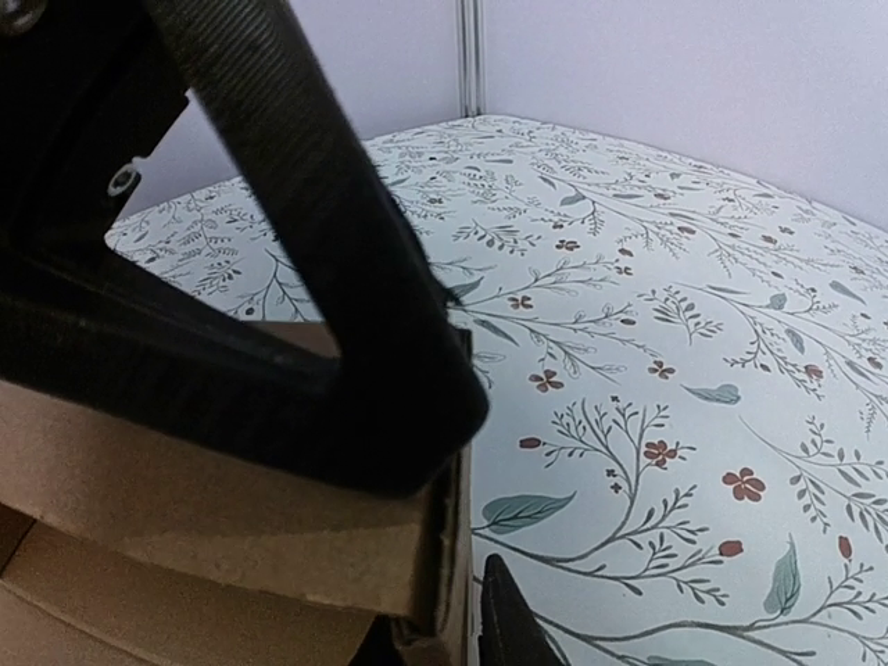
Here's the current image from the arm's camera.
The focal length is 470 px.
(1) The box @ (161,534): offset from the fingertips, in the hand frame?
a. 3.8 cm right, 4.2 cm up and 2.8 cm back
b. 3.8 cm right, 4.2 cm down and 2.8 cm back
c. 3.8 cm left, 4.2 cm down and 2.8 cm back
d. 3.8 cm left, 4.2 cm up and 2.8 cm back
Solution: d. 3.8 cm left, 4.2 cm up and 2.8 cm back
